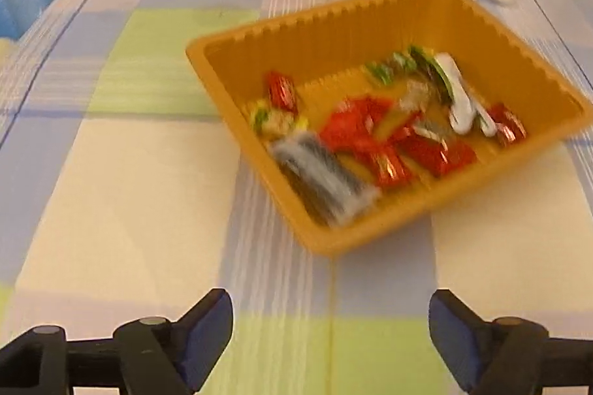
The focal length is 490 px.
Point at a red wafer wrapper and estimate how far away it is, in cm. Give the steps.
Position in the image: (279, 86)
Edge pixels: (276, 71), (286, 111)
Apparent size = sqrt((286 - 276)^2 + (111 - 71)^2) = 41 px
Physical size ≈ 3.5 cm
Distance from the camera = focal length * physical size / apparent size = 490 * 3.5 / 41 = 41.8 cm
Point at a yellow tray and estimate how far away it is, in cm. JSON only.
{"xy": [323, 45], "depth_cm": 42.1}
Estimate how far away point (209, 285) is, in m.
0.308
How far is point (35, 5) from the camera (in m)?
0.803
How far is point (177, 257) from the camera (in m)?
0.319
